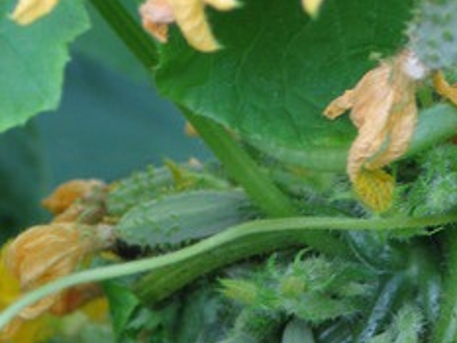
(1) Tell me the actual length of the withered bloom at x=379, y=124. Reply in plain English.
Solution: It comes to about 33 mm.
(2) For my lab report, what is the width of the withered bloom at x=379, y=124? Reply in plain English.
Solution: About 20 mm.
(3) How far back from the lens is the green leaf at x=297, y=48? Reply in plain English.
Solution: It's about 606 mm away.
